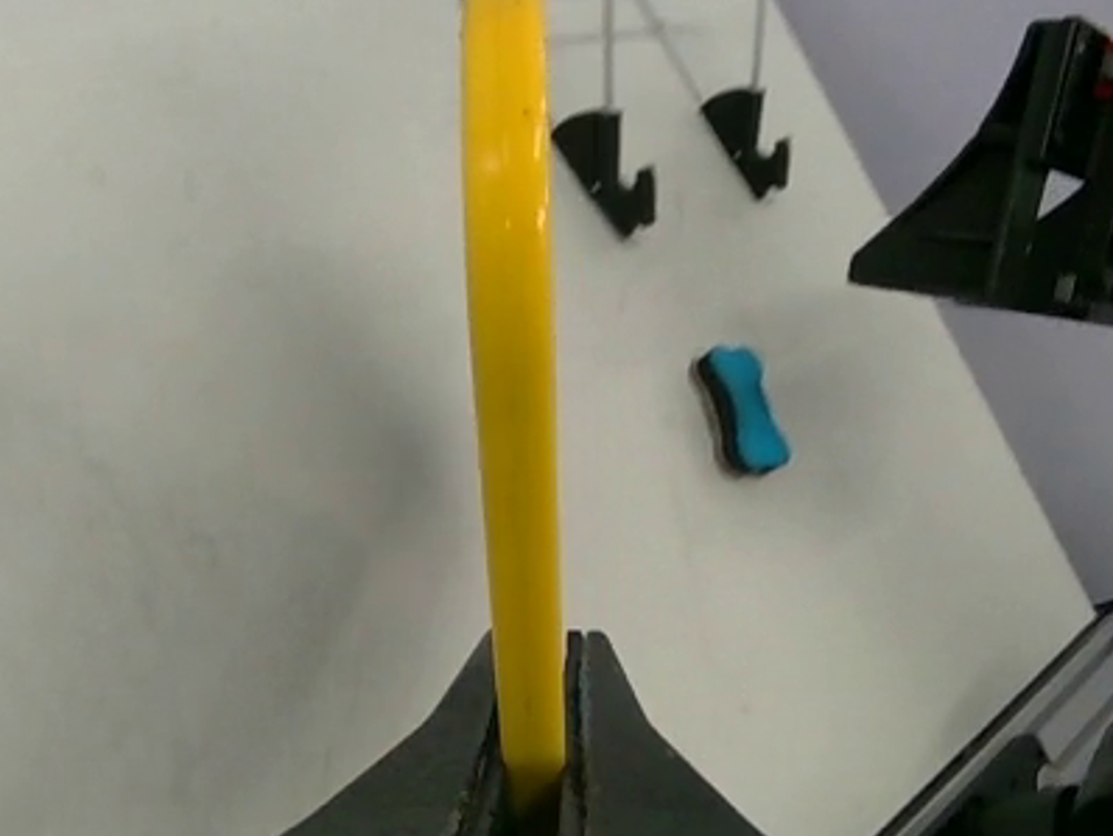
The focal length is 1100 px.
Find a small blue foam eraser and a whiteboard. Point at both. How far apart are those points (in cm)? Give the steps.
Small blue foam eraser: pixel (728, 373), depth ≈ 59.5 cm
Whiteboard: pixel (88, 275), depth ≈ 40.8 cm
Offset in the image plane ≈ 26.2 cm
Depth offset = 59.5 − 40.8 = 18.7 cm
Total distance = √(offset in the image plane² + depth offset²) = √(26.2² + 18.7²) = 32.2 cm
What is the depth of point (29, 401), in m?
0.38
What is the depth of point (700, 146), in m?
0.69
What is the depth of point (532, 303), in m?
0.07
